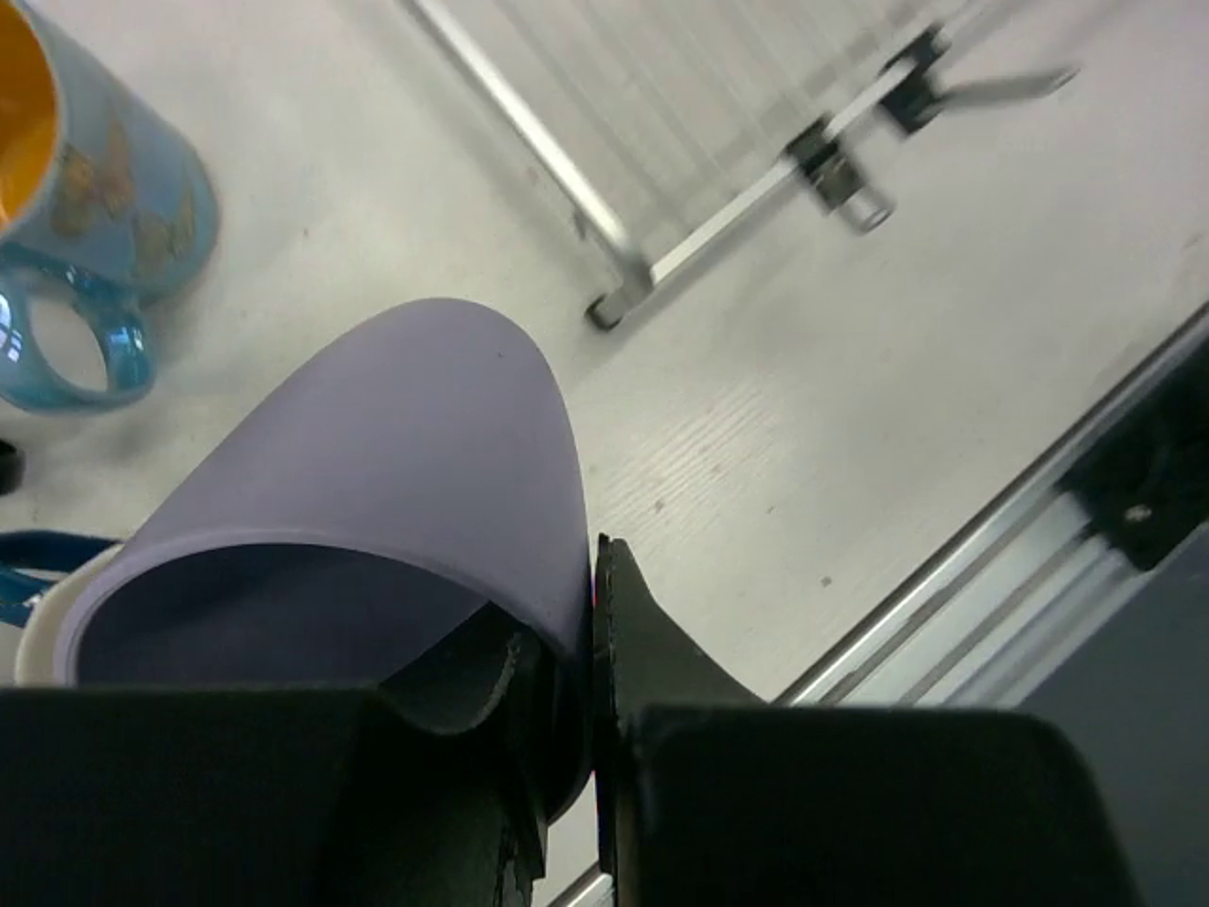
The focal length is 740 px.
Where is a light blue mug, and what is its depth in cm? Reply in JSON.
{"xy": [106, 197], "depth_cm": 22.2}
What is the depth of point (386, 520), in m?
0.093
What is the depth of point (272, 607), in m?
0.145
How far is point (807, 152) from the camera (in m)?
0.271
